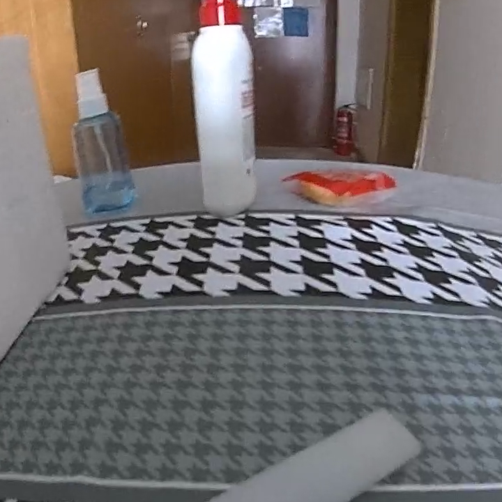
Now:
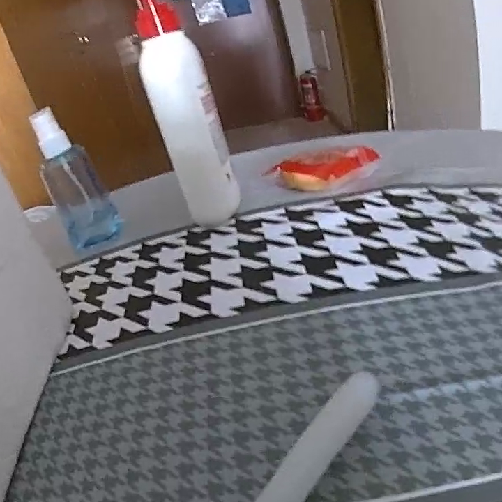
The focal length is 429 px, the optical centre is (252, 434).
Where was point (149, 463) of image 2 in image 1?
[111, 413]
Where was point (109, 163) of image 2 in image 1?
[134, 150]
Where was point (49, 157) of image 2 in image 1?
[84, 116]
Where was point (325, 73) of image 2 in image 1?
[364, 111]
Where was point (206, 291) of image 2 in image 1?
[202, 271]
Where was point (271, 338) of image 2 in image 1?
[256, 322]
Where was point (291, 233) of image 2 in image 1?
[296, 236]
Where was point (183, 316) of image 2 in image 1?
[175, 289]
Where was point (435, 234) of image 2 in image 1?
[434, 264]
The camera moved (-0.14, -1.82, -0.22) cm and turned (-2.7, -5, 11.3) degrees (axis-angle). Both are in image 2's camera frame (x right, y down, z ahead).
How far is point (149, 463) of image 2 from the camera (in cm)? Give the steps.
Match in image 1: (111, 413)
Lens distortion: too large to triangulate
Depth by eye ≈ 17.0 cm
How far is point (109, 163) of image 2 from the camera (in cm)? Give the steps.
Match in image 1: (134, 150)
Lens distortion: too large to triangulate
Depth by eye ≈ 140.2 cm
